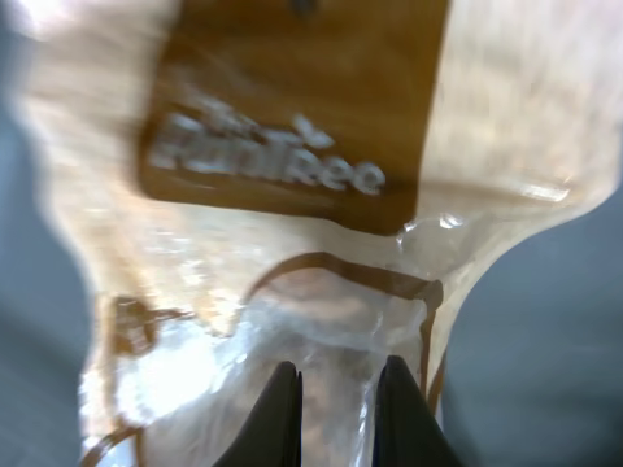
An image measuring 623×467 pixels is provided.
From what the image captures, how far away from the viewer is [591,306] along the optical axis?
0.405ft

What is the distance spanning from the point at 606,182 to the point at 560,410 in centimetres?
7.7

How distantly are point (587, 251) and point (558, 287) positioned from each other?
1.4 cm

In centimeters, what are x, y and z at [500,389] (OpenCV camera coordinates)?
(6.4, 5.3, 14.0)

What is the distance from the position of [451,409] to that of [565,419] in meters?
0.04

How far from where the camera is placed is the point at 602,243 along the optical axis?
0.12 metres

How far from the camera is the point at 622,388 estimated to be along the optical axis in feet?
0.42

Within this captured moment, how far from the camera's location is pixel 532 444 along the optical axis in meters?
0.14

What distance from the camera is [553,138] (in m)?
0.11

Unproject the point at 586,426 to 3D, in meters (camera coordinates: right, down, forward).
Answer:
(0.091, 0.064, 0.135)

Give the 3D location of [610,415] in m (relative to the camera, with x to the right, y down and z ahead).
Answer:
(0.097, 0.059, 0.132)

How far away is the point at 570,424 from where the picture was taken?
13.7cm

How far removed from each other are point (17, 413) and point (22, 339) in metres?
0.05

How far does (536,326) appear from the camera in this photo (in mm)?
130

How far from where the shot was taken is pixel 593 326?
0.12m

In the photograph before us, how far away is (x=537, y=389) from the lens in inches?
5.37

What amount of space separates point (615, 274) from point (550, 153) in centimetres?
4.1

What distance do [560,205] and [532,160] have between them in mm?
15
